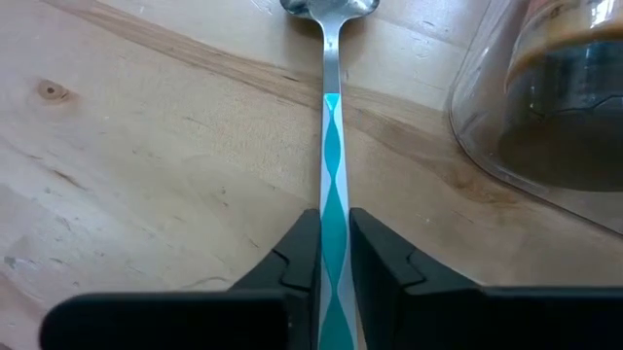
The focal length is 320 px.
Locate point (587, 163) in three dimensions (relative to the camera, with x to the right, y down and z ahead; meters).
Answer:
(0.080, -0.003, 0.091)

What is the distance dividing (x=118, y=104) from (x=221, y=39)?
0.165ft

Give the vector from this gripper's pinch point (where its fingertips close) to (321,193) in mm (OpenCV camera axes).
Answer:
(-6, -11, 3)

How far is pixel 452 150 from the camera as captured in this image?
0.119 meters

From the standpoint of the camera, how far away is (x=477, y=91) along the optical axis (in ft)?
0.387

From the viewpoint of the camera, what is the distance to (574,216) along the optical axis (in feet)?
0.360

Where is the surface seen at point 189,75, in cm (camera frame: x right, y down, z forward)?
(-5.0, -4.0, 13.2)

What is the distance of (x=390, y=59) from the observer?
131 mm

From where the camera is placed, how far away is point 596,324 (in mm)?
35

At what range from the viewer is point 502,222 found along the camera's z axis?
0.110 m

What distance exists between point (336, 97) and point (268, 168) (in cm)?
3.8

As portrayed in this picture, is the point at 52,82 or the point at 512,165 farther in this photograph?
the point at 52,82

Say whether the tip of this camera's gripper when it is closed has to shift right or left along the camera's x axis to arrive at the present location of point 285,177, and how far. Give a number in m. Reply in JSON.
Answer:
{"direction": "left", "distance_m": 0.019}

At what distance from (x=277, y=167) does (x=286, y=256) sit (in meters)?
0.052

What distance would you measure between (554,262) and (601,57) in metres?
0.066

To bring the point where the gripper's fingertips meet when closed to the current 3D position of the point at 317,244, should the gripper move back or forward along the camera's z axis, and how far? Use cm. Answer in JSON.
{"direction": "back", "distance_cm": 3.0}

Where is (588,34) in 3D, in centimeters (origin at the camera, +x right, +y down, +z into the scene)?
(7.2, -3.6, 8.1)

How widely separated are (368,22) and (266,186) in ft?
0.274

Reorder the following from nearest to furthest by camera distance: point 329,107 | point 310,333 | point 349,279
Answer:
point 310,333 < point 349,279 < point 329,107

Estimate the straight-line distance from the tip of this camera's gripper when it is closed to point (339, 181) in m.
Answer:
0.016

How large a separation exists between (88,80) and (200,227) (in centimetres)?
8.2

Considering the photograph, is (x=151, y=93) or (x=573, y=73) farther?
(x=151, y=93)

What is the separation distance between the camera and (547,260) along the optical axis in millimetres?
106

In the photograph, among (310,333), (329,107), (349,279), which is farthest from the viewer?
(329,107)

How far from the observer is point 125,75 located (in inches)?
5.22

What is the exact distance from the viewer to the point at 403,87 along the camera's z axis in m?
0.127
